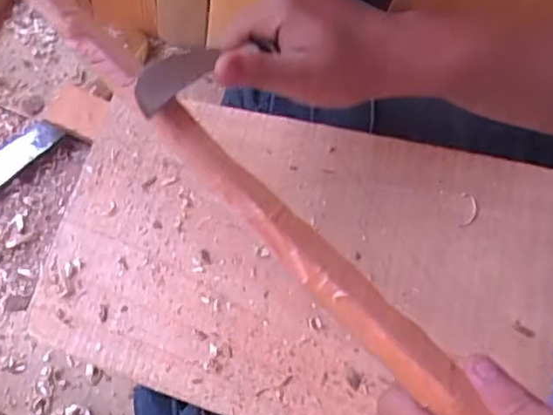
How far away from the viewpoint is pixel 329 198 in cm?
41.8

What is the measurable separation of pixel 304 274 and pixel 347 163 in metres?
0.181

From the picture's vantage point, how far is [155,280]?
1.332 feet

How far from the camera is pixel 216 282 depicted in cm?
40.3

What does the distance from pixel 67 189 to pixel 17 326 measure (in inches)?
5.74

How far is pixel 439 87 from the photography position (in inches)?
13.86

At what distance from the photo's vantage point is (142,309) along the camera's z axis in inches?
15.78

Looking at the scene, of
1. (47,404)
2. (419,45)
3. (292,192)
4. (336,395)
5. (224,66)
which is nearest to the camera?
(224,66)

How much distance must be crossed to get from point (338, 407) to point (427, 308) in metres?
0.080

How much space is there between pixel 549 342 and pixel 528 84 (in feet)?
0.482

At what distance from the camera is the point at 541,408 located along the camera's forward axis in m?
0.261

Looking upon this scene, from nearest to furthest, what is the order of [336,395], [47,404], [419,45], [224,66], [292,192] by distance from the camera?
[224,66] < [419,45] < [336,395] < [292,192] < [47,404]

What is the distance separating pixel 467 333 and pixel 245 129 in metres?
0.191

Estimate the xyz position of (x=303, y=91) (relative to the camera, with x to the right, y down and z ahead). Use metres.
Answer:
(0.014, -0.064, 0.326)

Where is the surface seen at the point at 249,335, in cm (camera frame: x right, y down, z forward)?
(-1.9, 7.9, 39.1)

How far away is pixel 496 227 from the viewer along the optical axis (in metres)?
0.402

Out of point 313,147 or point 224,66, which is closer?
point 224,66

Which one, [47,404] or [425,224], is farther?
[47,404]

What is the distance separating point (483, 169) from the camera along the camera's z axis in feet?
1.366

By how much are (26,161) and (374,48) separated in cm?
41.4

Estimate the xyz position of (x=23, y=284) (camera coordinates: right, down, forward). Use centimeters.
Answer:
(-24.4, 7.5, 55.9)

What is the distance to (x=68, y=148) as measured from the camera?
0.623 m
